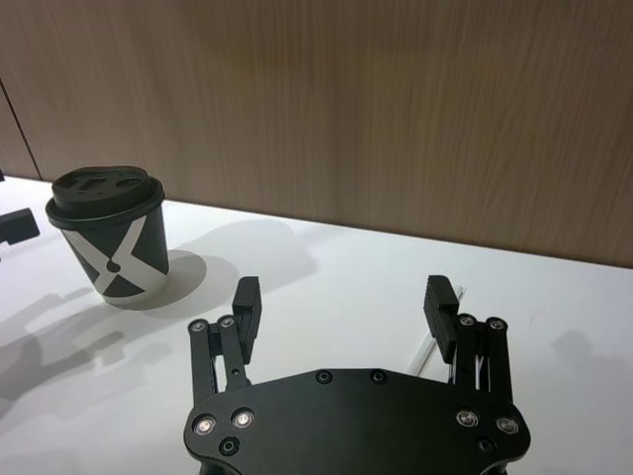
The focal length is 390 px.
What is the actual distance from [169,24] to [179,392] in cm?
36.5

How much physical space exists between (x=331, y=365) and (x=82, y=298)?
24.2 centimetres

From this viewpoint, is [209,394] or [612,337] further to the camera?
[612,337]

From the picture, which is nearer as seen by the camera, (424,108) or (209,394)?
(209,394)

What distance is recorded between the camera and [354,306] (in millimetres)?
345

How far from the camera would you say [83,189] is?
0.31m

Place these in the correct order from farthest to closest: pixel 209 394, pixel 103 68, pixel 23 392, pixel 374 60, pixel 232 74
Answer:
pixel 103 68 > pixel 232 74 > pixel 374 60 > pixel 23 392 > pixel 209 394

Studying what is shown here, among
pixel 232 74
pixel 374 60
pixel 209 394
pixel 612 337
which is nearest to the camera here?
pixel 209 394

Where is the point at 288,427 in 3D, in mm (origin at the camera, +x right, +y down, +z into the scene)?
(-8, 52, 106)

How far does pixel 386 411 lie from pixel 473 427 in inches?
0.93

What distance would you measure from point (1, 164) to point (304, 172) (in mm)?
527

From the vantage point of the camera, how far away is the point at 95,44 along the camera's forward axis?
44.7 cm

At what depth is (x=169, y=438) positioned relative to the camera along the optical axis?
24.5 centimetres

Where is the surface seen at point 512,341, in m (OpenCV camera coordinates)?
(0.154, 0.083, 0.305)

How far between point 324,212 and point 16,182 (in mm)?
506

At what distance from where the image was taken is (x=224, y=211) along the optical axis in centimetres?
49.3

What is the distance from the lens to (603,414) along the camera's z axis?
0.825 ft

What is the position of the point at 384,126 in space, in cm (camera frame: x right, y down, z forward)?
(6.5, -11.0, 38.4)

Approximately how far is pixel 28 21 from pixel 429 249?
54.2 centimetres

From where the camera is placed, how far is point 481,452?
3.92 inches

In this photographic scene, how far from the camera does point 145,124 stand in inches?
18.78

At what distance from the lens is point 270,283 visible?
0.37m

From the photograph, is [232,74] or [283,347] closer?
[283,347]
